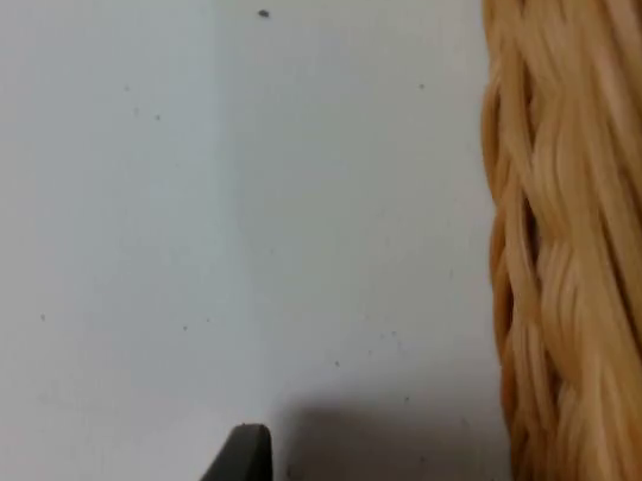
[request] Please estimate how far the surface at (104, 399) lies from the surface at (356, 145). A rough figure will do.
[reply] 61mm
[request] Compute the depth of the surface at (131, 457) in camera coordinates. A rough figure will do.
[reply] 124mm
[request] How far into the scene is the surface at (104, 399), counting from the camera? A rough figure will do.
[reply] 123mm
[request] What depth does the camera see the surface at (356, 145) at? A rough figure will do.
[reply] 126mm
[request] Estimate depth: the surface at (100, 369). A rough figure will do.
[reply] 122mm
